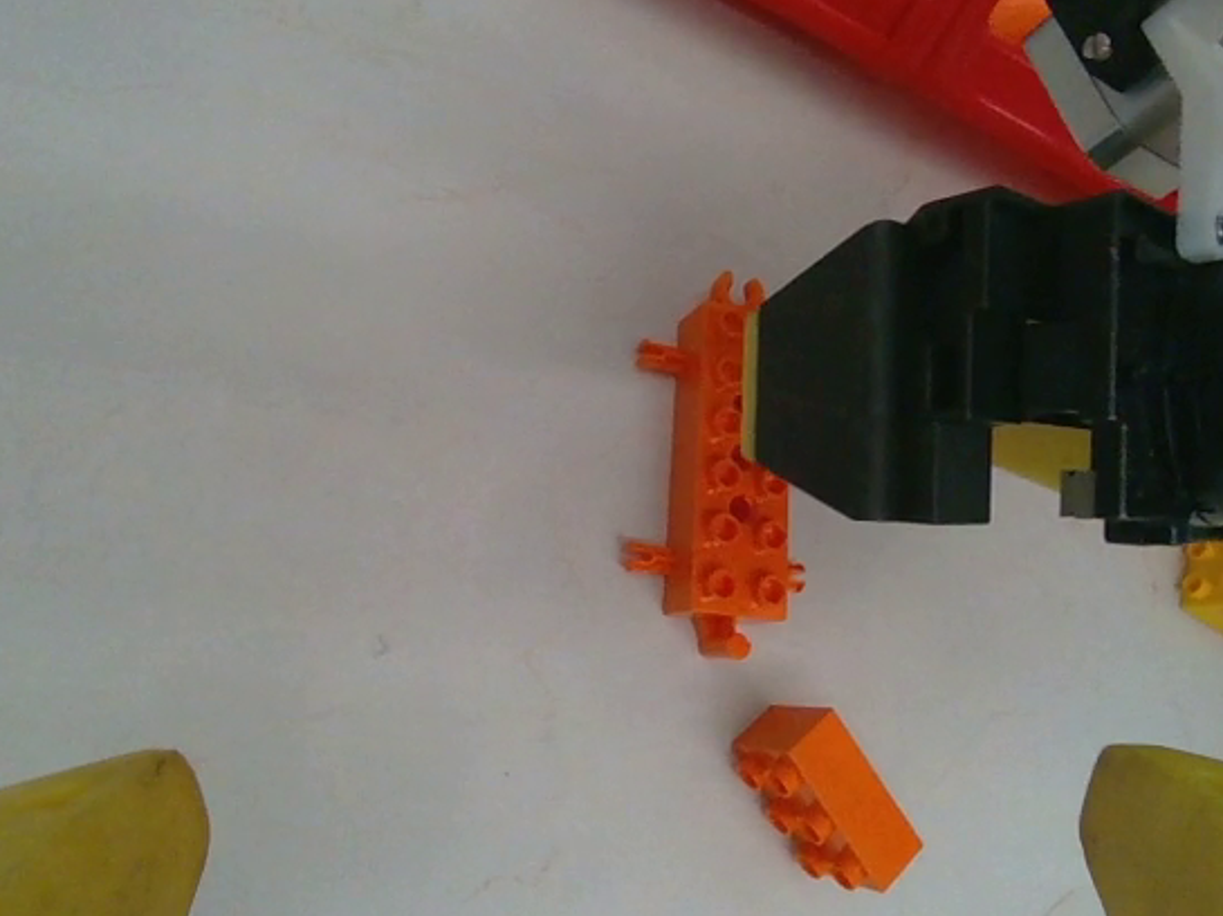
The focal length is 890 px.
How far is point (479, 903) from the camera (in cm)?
22.5
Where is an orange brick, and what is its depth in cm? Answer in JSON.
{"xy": [797, 753], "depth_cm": 23.5}
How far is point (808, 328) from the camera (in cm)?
18.6
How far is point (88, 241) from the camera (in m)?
0.224
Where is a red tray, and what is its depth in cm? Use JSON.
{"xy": [912, 23], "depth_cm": 30.4}
